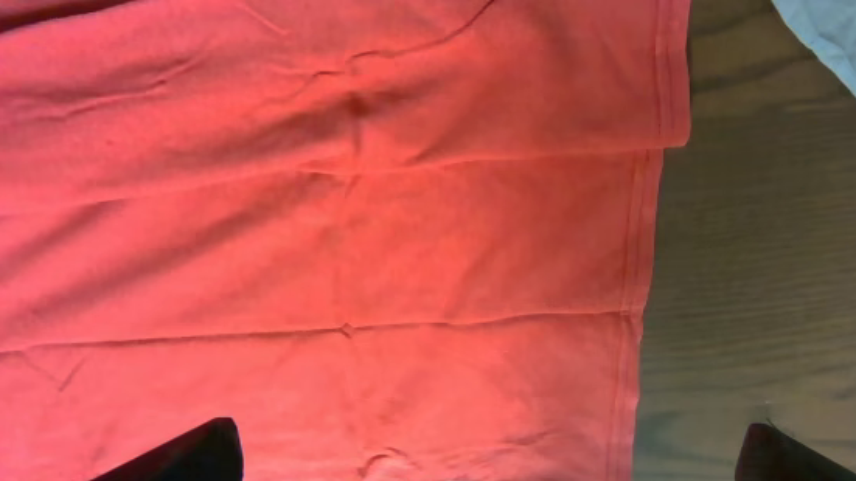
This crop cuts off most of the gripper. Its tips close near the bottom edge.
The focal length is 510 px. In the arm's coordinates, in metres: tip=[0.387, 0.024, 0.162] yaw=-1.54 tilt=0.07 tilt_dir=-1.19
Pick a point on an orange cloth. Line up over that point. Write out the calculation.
Orange cloth: pixel (327, 188)
Going straight down, the gripper lands at: (468, 211)
Offset right in the image: about -0.069 m
Offset up in the image: about 0.012 m
Image right, in the arm's axes = (cos(yaw), sin(yaw)) = (cos(-1.54), sin(-1.54)) = (0.031, -1.000)
Image up, in the arm's axes = (-sin(yaw), cos(yaw)) = (1.000, 0.031)
Move = offset right * image right + offset up * image up = -0.069 * (0.031, -1.000) + 0.012 * (1.000, 0.031) = (0.010, 0.069) m
Target = tip + move = (0.387, 0.024) + (0.010, 0.069) = (0.397, 0.093) m
Distance to move = sqrt(0.010^2 + 0.069^2) = 0.070 m
Already lined up (within 0.02 m)? 0.070 >= 0.02, so no
